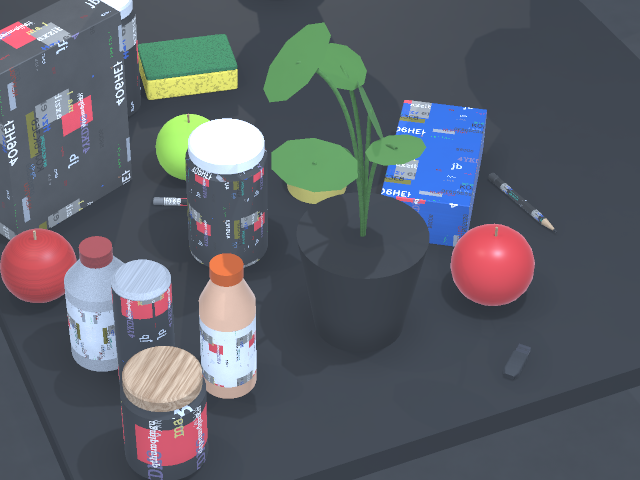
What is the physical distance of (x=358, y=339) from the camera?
1553 mm

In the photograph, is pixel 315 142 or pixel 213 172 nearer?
pixel 315 142

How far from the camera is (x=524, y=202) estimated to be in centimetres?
173.3

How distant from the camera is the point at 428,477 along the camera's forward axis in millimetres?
2390

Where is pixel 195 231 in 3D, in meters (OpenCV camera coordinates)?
(-0.123, -0.008, 1.633)

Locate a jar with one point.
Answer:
(164, 413)

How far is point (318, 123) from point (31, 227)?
0.36 metres

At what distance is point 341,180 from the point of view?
4.419ft

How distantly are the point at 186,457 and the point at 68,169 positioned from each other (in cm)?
38.9

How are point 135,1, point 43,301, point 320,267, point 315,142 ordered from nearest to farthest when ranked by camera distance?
1. point 315,142
2. point 320,267
3. point 43,301
4. point 135,1

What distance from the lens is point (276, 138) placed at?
182.3 cm

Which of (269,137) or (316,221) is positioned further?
(269,137)

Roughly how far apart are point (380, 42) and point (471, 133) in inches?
10.77

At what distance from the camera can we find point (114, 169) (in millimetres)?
1732

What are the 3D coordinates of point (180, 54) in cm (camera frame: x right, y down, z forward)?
(-16.0, -21.2, 188.4)

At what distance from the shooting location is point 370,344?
1.56m

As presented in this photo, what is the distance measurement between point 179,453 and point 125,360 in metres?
0.12

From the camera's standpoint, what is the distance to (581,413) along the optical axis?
2.49 m

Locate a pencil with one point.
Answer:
(520, 201)
